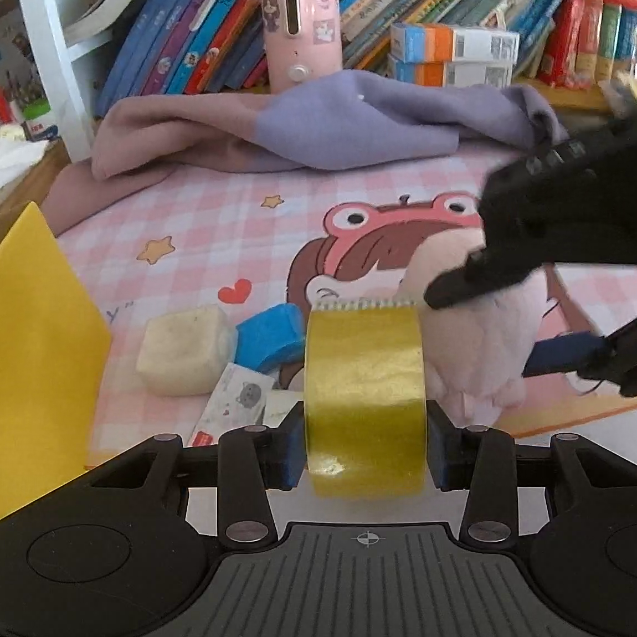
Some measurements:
If the camera focused exactly on the pink cylinder located at 302,23, would the small printed packet located at 235,400 be blurred because it lies in front of the focus or behind the focus?
Answer: in front of the focus
Compared with panning right, does panning the camera left carry less or more chance of the cream block located at 183,350 blocking the middle of the view?
Answer: more
Measured horizontally, which is nearer the right border of the photo: the yellow tape roll located at 365,389 or the cream block located at 183,350?
Answer: the yellow tape roll
Suppose you tipped the photo onto its side so its top edge faced right. Which of the blue tape roll located at 271,336 or the pink cylinder located at 302,23 would sit nearer the left edge?
Answer: the blue tape roll
